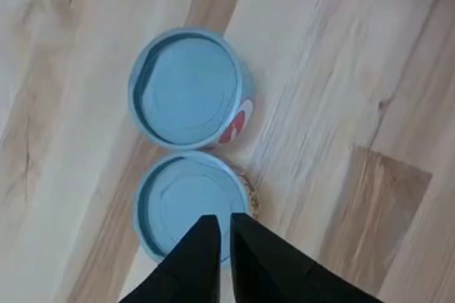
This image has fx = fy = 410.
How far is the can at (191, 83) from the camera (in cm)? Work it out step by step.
True size ≈ 6.6 cm
Endpoints: (191, 28), (191, 148)
Size in pixels = 148 - 28 = 120 px
Depth = focal length × true size / size in pixels = 410 × 6.6 / 120 = 22.6 cm
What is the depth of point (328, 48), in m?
0.220
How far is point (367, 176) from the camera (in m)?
0.212
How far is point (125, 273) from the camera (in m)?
0.260
